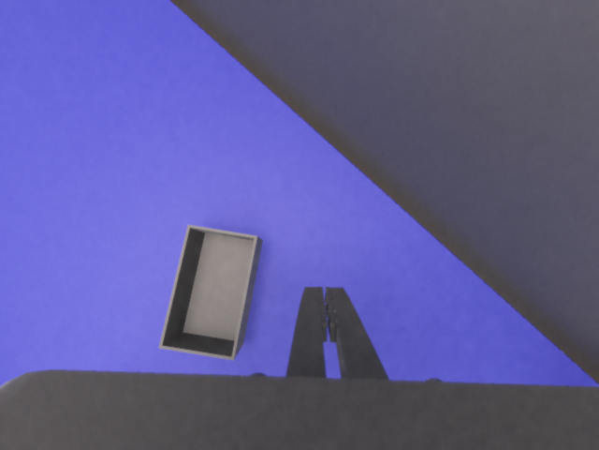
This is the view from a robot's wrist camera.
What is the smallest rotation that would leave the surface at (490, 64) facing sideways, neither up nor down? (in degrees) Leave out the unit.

0

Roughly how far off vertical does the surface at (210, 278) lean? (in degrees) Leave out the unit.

90

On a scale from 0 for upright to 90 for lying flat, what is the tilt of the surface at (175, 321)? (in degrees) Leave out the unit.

0

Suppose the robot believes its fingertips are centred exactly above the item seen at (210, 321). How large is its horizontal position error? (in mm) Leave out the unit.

77

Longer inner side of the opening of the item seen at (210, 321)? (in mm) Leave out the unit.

88

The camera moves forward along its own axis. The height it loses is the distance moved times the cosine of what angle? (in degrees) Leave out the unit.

9

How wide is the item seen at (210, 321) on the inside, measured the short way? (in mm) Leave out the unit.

51

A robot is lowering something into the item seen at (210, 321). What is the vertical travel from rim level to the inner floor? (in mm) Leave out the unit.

34

